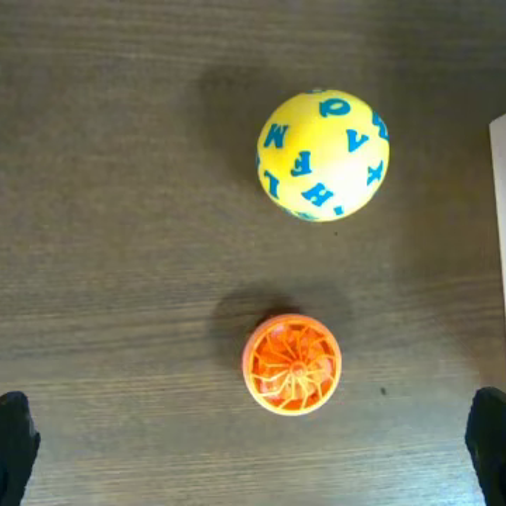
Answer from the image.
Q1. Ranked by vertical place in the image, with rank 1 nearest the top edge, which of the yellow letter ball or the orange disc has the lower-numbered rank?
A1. the yellow letter ball

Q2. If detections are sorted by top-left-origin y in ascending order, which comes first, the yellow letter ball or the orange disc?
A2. the yellow letter ball

